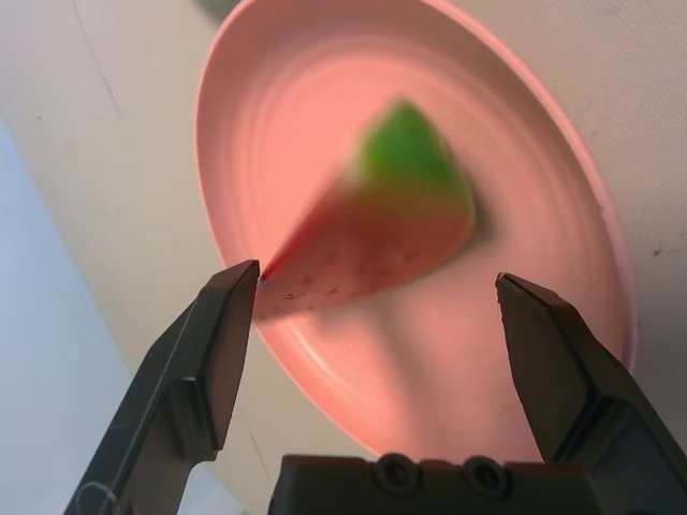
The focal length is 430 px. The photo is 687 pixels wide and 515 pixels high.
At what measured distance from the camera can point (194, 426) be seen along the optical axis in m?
0.084

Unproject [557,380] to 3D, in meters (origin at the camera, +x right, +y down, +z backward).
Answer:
(0.046, 0.026, -0.090)

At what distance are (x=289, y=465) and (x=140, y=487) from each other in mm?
25

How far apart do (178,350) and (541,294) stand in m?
0.084

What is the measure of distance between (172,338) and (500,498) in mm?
65

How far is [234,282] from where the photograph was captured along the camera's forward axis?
10.4cm

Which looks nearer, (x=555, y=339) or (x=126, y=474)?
(x=126, y=474)

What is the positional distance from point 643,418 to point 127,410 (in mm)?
88

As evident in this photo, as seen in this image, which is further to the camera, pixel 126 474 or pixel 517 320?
pixel 517 320

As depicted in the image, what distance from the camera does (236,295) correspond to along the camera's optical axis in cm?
10.3

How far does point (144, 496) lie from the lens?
67 mm

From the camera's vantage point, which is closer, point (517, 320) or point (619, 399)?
point (619, 399)

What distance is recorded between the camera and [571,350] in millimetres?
86

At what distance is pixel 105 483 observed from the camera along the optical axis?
61 millimetres

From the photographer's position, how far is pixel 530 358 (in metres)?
0.103

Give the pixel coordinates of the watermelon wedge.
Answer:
(382, 243)

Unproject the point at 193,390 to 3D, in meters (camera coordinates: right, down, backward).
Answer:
(-0.028, 0.024, -0.079)

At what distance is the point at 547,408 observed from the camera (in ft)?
0.306
